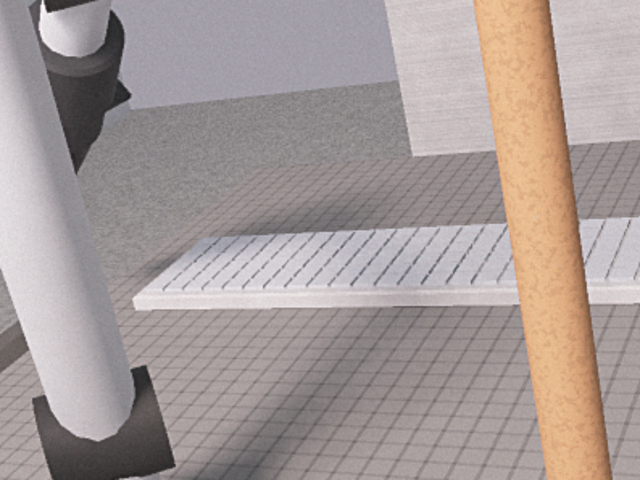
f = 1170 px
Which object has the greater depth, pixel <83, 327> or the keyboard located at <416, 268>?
the keyboard located at <416, 268>
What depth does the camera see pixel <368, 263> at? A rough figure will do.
935 mm
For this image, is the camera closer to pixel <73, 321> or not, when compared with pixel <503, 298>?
yes
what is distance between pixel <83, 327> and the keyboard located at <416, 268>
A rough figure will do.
430 mm
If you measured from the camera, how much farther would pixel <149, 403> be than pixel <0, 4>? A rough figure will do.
148 mm
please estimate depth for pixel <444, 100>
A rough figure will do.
2059 mm
